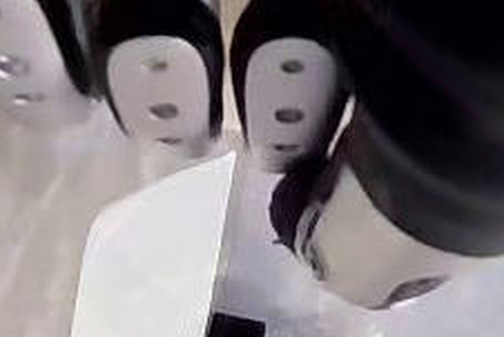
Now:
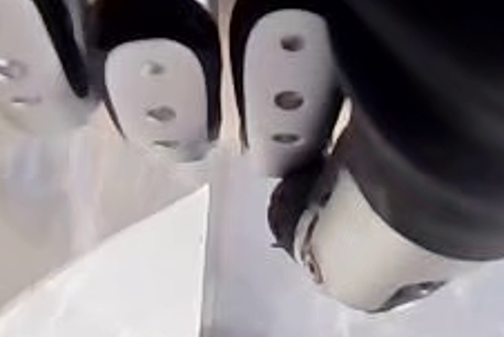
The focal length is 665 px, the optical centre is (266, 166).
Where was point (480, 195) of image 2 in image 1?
on the gripper
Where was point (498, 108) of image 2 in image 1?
on the gripper
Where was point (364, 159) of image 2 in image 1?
on the gripper
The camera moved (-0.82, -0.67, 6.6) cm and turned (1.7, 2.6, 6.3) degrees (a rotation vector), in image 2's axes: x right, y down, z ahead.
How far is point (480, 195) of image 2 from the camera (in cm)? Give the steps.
In image 1: it moves with the camera, so can't triangulate
Depth by eye ≈ 7.4 cm
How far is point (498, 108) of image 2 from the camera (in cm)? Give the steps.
In image 1: it moves with the camera, so can't triangulate
Depth by eye ≈ 6.3 cm
